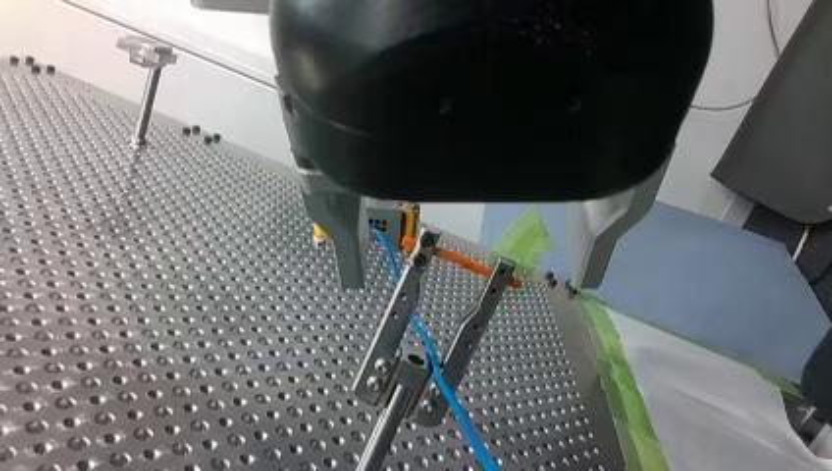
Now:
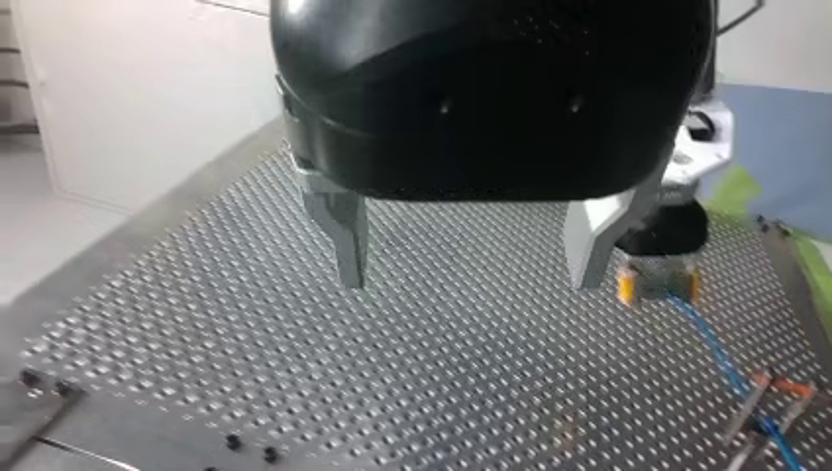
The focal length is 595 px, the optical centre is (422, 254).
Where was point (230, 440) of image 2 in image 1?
out of view
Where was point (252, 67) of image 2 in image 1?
[32, 53]
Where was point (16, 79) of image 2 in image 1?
out of view
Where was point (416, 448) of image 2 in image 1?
out of view
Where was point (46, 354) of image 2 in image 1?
out of view
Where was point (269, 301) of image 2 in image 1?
out of view
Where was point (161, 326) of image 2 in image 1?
out of view
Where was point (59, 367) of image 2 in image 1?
out of view
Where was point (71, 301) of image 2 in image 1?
out of view
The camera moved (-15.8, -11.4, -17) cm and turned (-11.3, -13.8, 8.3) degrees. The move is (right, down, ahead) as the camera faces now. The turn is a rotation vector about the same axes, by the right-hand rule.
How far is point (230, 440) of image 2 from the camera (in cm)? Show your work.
In image 1: out of view, so can't triangulate
Estimated depth ≈ 44.8 cm
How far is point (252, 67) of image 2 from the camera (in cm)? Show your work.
In image 1: (32, 53)
Lens distortion: small
Corrected for the turn = (32, 53) rotated by (11.3, 13.8, -8.3) degrees = (161, -5)
Parallax in x = 161 - 252 = -91 px
Pixels from centre = 161 - 422 = -261 px
Depth = (focal length * move right - pixels from centre * move ahead) / parallax = (595 * (-15.8) - (-261) * (-17)) / (-91) = (-9401 - 4437) / (-91) = -13838 / (-91) = 152.1 cm
